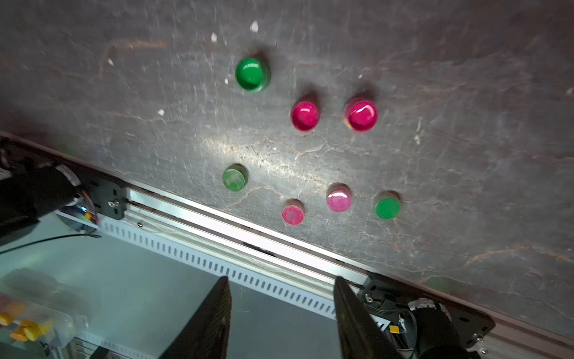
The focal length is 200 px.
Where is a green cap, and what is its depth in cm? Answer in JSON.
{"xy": [234, 177], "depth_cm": 27.9}
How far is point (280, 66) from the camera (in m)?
0.23
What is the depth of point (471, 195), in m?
0.25
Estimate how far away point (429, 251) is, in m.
0.29
